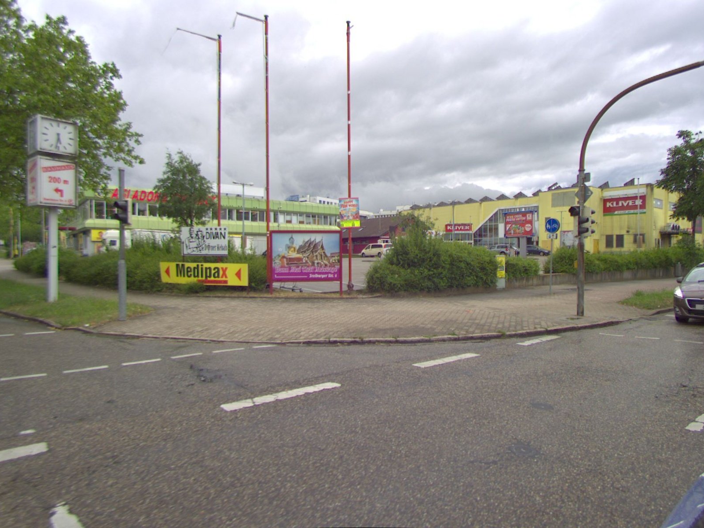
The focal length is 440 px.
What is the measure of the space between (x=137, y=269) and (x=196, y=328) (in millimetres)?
8033

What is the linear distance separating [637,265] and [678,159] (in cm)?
1320

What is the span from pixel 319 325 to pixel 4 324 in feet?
24.4

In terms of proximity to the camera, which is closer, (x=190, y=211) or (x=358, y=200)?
(x=358, y=200)

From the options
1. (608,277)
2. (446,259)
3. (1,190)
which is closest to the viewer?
(446,259)

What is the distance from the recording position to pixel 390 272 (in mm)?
15340

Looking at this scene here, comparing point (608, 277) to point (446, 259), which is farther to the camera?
point (608, 277)

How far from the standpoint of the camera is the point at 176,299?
1377cm

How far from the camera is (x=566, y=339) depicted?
28.9 feet

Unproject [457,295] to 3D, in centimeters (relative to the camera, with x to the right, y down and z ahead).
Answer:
(385, 112, 1583)

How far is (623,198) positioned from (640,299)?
190 ft

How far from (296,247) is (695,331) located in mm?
10944

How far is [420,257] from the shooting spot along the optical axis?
53.1 feet

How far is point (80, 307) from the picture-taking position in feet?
38.2

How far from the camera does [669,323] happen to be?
36.0 ft

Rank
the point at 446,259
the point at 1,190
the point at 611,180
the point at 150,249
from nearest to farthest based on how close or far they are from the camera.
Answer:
1. the point at 446,259
2. the point at 150,249
3. the point at 1,190
4. the point at 611,180

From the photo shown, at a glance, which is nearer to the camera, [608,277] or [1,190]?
[1,190]

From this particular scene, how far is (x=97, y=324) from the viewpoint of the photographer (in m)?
10.1

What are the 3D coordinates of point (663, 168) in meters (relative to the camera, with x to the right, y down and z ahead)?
(14.02, -4.12, 19.21)

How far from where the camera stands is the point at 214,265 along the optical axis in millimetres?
14762

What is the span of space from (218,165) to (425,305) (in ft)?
29.3

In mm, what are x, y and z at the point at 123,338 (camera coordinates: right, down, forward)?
(-4599, 1441, 8979)

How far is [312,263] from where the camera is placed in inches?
576
